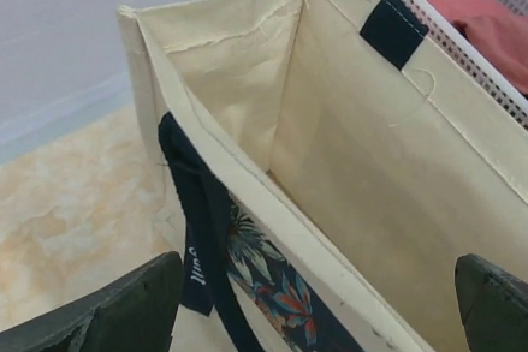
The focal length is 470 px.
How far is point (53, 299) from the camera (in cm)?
39.9
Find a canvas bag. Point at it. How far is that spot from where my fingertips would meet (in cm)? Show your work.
Where the fingertips would meet: pixel (319, 266), depth: about 14.9 cm
Canvas bag: pixel (338, 162), depth: about 38.6 cm
Forward = object depth - fingertip depth = 38.6 - 14.9 = 23.7 cm
Right of the fingertips: about 1.7 cm
Down from the fingertips: about -5.5 cm
Total distance = sqrt(forward^2 + right^2 + down^2) = sqrt(23.7^2 + 1.7^2 + (-5.5)^2) = 24.4 cm
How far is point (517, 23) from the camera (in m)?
0.560
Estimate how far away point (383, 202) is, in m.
0.366
